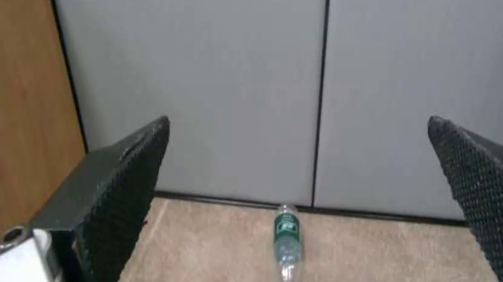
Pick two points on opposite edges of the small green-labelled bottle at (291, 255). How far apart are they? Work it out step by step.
True size ≈ 5.5 cm
Opposite edges: (275, 257), (302, 255)
Size in pixels = √((302 - 275)² + (257 - 255)²) = 27 px
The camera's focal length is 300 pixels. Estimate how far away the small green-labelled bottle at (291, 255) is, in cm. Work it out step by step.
Depth = focal length · true size / size in pixels = 300 · 5.5 / 27 = 61.1 cm
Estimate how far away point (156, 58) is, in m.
0.621
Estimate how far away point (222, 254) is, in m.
0.626
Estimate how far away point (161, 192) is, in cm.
75.8
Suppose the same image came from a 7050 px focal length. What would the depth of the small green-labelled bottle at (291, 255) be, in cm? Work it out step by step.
Depth = focal length · true size / size in pixels = 7050 · 5.5 / 27 = 1436.1 cm
